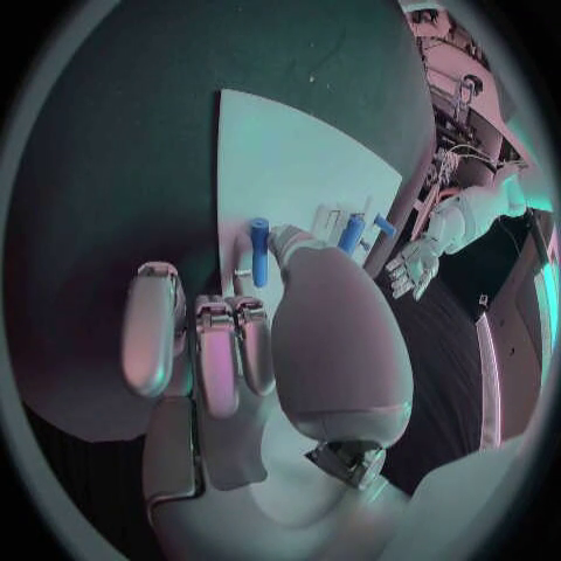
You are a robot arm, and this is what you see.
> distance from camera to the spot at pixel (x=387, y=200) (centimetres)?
~26.7cm
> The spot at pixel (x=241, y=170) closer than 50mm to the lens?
nope
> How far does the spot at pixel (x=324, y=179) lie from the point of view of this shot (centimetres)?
~14.2cm
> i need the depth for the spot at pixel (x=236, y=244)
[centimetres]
~12.4cm
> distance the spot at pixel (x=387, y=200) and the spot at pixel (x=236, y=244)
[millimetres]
~319mm
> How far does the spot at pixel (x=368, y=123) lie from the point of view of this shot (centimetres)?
~13.3cm
